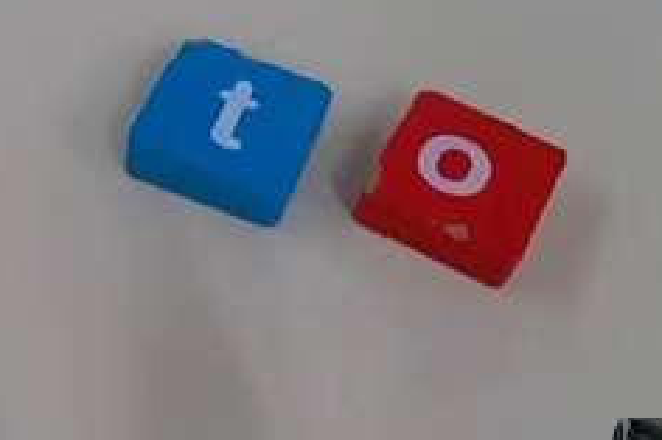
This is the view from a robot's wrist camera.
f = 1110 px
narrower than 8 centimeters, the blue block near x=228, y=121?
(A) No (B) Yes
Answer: (B)
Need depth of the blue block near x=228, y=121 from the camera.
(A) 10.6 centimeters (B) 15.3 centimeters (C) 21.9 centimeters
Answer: (C)
